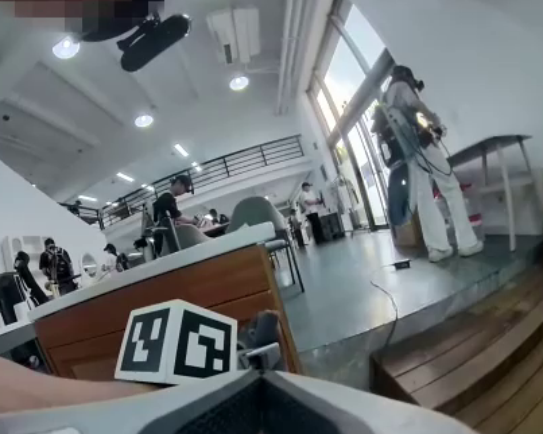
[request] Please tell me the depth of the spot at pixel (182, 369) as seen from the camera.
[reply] Maybe 10.6 cm.
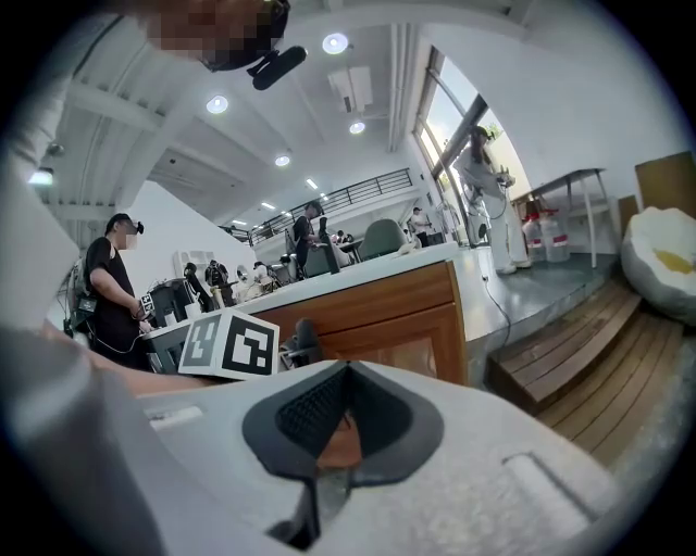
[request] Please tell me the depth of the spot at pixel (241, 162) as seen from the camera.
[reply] Maybe 404.5 cm.
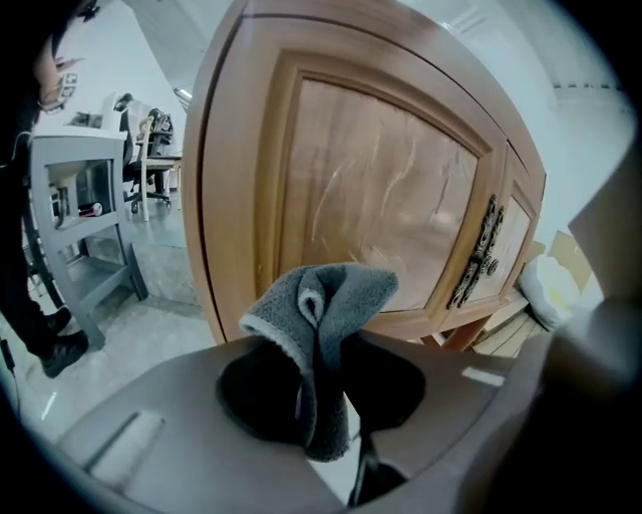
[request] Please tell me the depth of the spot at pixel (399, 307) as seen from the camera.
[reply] Maybe 15.3 cm.
